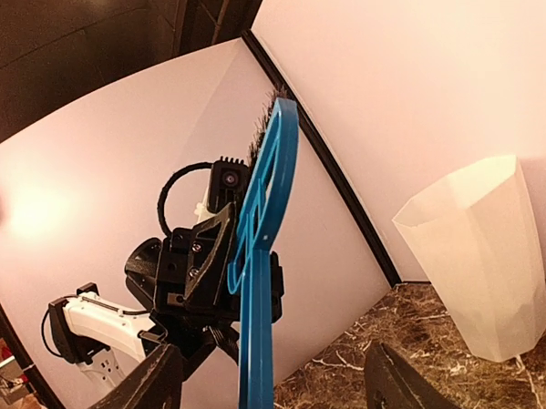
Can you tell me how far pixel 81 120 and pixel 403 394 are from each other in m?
0.90

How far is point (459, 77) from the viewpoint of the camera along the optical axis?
1.541 feet

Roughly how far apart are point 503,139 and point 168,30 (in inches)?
138.40

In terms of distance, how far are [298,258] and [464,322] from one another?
20.05 inches

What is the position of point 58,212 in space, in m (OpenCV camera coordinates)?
(-0.541, 0.021, 0.663)

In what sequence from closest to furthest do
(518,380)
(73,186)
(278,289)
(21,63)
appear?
(278,289) → (518,380) → (73,186) → (21,63)

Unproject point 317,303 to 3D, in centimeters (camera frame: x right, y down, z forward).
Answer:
(12.6, 28.0, 84.8)

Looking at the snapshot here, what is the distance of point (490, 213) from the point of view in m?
0.31

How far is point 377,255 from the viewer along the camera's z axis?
3.064ft

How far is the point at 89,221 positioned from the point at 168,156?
26.8 centimetres

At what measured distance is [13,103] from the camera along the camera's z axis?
7.796ft

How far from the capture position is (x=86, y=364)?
1.329ft

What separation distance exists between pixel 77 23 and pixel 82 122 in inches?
98.15

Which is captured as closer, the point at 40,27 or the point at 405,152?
the point at 405,152

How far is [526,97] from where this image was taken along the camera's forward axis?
0.38 m

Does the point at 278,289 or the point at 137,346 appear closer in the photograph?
the point at 278,289

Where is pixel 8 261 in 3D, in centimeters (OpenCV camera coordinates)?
(-67.4, 14.8, 59.0)

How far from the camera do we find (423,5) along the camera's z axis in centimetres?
44.6

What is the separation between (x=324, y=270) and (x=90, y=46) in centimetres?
322.8

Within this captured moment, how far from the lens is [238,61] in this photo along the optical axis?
91.3cm

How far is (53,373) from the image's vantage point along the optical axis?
1.897 ft

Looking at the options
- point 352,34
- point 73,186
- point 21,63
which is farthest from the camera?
point 21,63

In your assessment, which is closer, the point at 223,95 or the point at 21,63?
the point at 223,95
